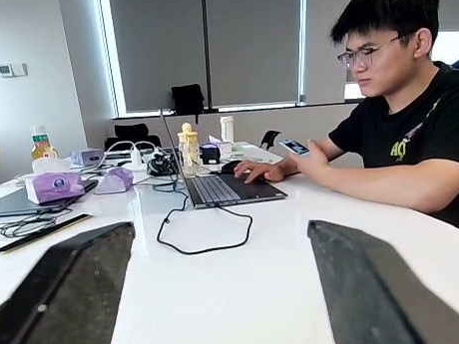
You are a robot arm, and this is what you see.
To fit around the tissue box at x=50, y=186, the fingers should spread 6.7 cm.
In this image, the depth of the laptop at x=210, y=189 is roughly 83.4 cm.
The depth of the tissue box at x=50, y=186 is 75.5 cm.
